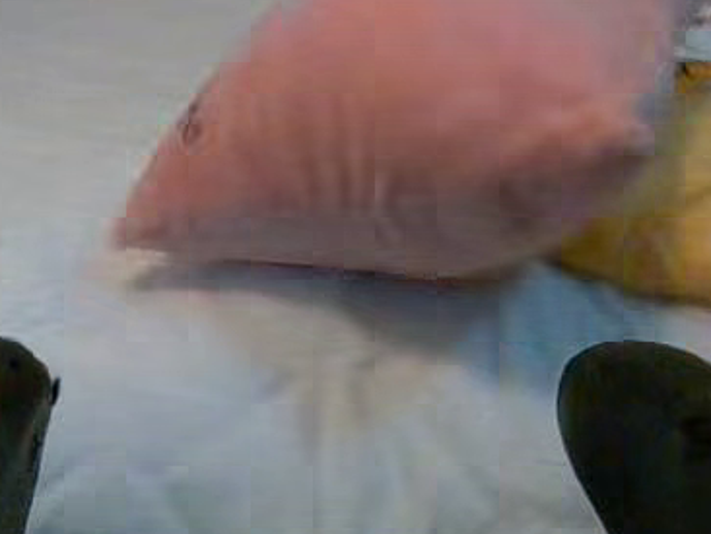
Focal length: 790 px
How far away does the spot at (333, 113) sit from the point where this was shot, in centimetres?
31.9 centimetres

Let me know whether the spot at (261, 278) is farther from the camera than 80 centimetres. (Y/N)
N

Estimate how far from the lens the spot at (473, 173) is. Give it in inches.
11.1 inches

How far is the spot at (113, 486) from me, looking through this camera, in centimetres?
31.6 centimetres

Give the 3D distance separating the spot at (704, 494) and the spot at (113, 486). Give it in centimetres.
28.2 centimetres

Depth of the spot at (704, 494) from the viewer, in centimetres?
7.9 centimetres

